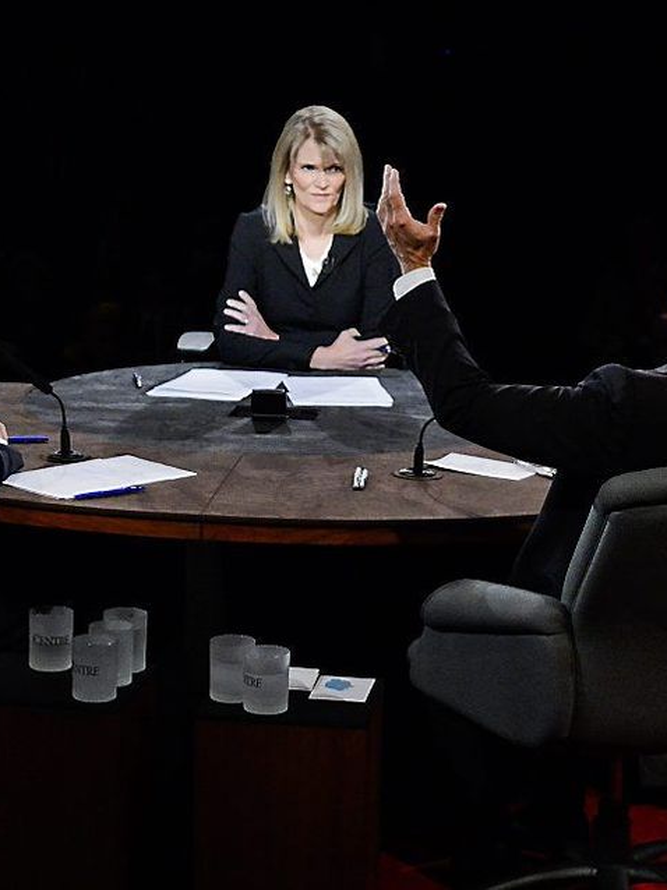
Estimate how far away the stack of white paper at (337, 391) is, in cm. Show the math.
Opposite edges: (287, 394), (389, 394)
Physical span parallel to the image plane ≈ 25.6 cm
Span in the image = 389 - 287 = 102 px
Focal length ≈ 2920 px
Depth = focal length * physical span / span in the image = 2920 * 25.6 / 102 = 732.9 cm
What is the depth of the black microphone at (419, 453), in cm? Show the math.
Opposite edges: (433, 417), (398, 478)
Physical span parallel to the image plane ≈ 13.2 cm
Span in the image = sqrt((433 - 398)^2 + (478 - 417)^2) = 70 px
Depth = focal length * physical span / span in the image = 2920 * 13.2 / 70 = 550.6 cm
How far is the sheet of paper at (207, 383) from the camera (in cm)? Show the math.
Opposite edges: (145, 394), (285, 376)
Physical span parallel to the image plane ≈ 36.3 cm
Span in the image = sqrt((285 - 145)^2 + (394 - 376)^2) = 141 px
Depth = focal length * physical span / span in the image = 2920 * 36.3 / 141 = 751.7 cm
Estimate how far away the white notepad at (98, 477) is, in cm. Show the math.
Opposite edges: (4, 485), (194, 474)
Physical span parallel to the image plane ≈ 34.9 cm
Span in the image = sqrt((194 - 4)^2 + (485 - 474)^2) = 190 px
Depth = focal length * physical span / span in the image = 2920 * 34.9 / 190 = 536.4 cm
